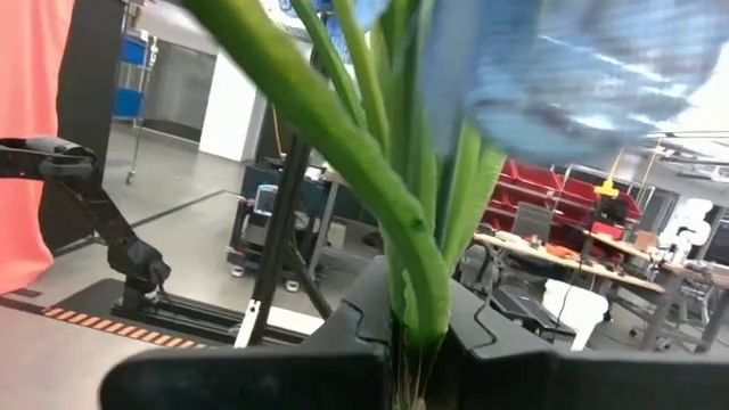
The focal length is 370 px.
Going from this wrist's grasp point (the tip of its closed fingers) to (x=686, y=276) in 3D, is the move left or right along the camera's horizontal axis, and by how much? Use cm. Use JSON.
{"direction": "right", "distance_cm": 272.5}

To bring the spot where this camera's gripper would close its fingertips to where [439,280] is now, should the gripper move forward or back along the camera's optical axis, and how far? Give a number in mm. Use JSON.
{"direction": "back", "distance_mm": 44}

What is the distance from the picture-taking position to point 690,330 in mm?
3453

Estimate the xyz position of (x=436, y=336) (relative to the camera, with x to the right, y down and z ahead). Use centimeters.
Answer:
(1.3, 2.4, 6.9)

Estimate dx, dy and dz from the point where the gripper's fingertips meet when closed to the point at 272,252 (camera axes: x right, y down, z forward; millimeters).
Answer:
(-187, 67, 584)

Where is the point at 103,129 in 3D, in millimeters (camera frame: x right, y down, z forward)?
(-1825, -537, 2523)

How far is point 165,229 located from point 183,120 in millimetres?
2486

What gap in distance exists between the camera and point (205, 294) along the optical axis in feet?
8.070

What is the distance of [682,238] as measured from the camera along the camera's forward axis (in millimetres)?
3110

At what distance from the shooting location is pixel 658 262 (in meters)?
3.176

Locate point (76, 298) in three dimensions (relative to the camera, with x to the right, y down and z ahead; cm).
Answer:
(-162.2, 51.7, 203.8)

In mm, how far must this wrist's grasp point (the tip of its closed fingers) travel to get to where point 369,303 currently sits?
37

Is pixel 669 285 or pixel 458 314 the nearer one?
pixel 458 314

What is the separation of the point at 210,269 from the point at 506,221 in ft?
9.681

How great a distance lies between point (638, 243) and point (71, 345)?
180.85 inches

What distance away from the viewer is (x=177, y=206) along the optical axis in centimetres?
385.6

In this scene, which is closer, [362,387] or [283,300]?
[362,387]

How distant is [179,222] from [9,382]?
2.196 metres

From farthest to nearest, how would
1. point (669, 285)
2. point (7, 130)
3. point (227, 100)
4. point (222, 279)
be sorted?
point (227, 100) → point (669, 285) → point (222, 279) → point (7, 130)

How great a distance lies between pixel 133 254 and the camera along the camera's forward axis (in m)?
0.675

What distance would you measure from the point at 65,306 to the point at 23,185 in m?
0.690

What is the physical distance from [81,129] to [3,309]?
112.8 cm

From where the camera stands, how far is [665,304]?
10.470ft

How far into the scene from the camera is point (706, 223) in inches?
118.69

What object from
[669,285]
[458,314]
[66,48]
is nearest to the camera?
[458,314]

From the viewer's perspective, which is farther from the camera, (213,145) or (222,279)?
(213,145)

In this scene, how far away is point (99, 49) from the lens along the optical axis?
7.491 ft
